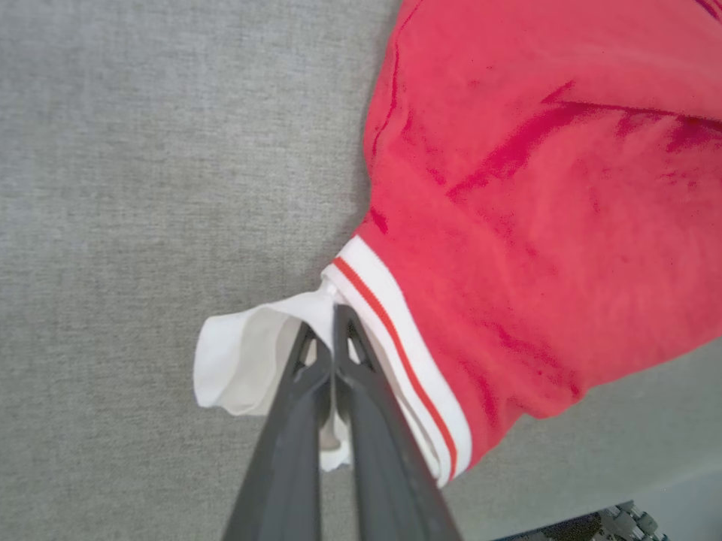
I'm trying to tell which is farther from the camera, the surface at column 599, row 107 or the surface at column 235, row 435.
The surface at column 599, row 107
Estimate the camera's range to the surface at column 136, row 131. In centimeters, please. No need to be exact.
12 centimeters
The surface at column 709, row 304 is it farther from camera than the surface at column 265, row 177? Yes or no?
Yes
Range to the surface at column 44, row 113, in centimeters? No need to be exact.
11 centimeters
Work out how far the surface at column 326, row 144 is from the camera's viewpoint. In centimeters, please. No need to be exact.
15 centimeters
